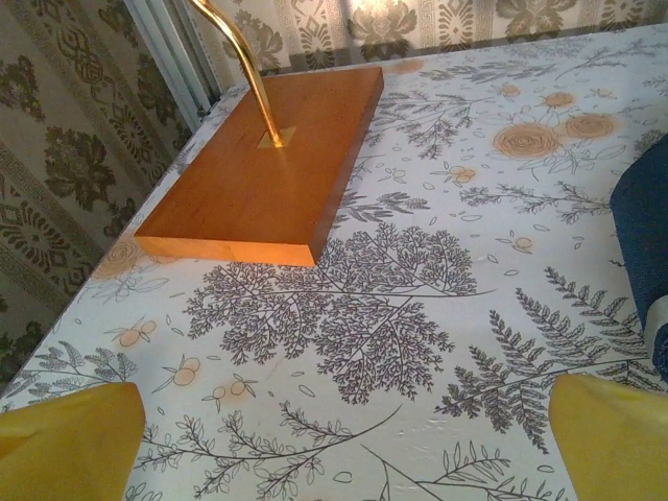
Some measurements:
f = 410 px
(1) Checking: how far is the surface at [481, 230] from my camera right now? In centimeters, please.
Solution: It's 22.1 cm away.
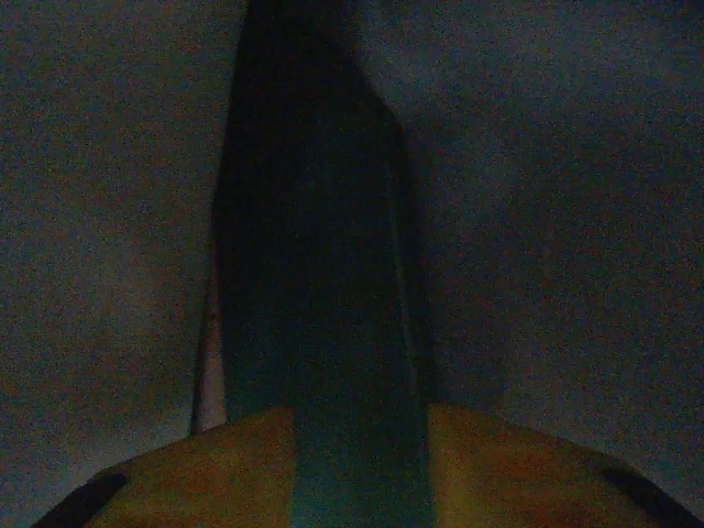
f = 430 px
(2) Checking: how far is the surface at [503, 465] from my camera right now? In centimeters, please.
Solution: It's 6.6 cm away.
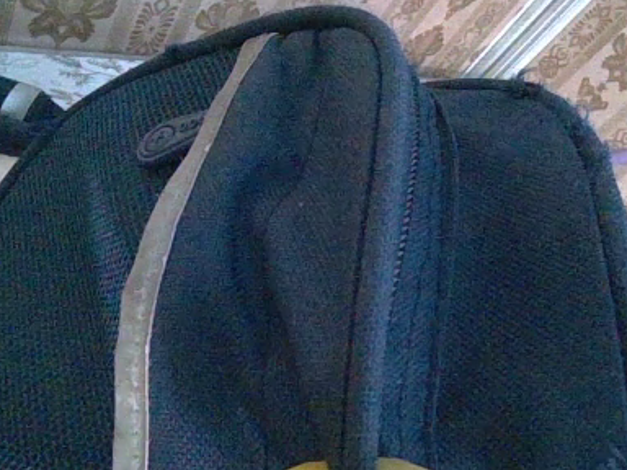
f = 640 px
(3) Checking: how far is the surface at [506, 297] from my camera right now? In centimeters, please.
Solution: It's 12.0 cm away.
